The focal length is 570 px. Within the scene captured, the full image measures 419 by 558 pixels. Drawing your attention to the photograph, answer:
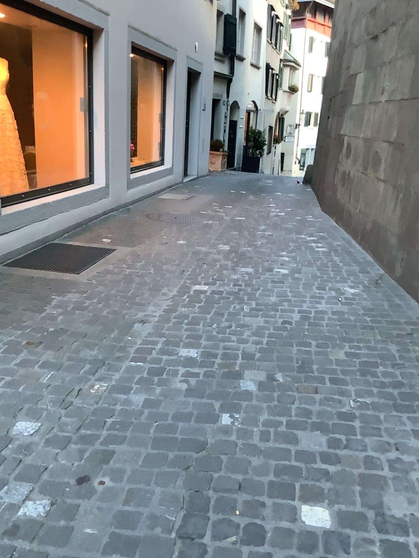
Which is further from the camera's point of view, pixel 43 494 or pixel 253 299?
pixel 253 299

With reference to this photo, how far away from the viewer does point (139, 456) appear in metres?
2.11

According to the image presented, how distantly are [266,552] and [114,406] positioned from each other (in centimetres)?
105

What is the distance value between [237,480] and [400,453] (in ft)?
2.10

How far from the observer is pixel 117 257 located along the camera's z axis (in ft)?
16.2

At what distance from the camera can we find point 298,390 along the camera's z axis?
262 centimetres

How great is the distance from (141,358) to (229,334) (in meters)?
0.58

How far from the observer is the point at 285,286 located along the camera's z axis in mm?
4219

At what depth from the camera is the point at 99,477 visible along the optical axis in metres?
1.97

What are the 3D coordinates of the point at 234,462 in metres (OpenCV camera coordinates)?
(0.09, 0.68, 2.07)

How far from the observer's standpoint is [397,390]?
2.62 m

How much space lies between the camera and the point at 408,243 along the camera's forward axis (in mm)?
4223

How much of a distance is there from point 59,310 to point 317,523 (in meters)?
2.28

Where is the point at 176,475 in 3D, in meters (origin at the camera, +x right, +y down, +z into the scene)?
(-0.12, 0.70, 1.99)

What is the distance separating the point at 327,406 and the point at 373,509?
2.25ft

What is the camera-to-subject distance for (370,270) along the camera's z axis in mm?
4764

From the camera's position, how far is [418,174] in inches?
165

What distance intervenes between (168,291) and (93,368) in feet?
4.32

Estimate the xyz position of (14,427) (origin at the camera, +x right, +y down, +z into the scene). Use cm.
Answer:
(-79, 60, 225)
